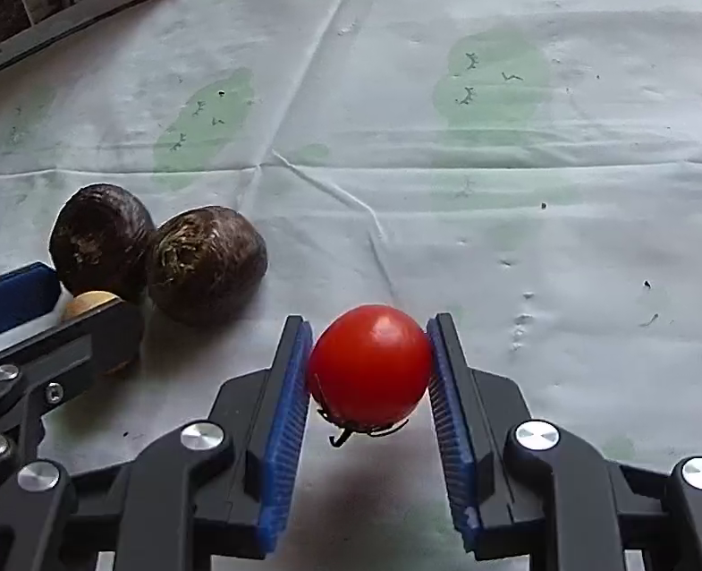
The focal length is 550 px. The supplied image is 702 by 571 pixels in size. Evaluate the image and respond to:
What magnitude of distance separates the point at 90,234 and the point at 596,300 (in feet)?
0.516

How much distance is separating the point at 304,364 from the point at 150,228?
96 millimetres

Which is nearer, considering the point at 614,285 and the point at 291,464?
the point at 291,464

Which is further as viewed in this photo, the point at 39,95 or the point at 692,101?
the point at 39,95

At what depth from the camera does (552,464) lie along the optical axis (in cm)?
7.4

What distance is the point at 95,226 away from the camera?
0.171 meters

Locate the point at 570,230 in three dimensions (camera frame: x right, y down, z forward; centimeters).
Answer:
(6.3, -1.4, 15.0)

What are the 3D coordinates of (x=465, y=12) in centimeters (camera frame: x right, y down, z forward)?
(5.2, -12.2, 22.2)

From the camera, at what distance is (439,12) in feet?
0.746

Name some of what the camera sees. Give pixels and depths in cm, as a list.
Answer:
- red tomato (369, 361): 11.0 cm

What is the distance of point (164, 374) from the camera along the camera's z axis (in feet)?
0.528

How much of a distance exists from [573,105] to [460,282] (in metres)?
0.082

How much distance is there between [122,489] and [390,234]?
114mm

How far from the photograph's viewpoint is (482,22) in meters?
0.216

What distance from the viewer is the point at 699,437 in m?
0.109

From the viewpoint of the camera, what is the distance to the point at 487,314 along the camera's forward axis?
0.143 m

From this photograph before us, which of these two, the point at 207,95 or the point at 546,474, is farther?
the point at 207,95

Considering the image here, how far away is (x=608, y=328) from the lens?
0.131m
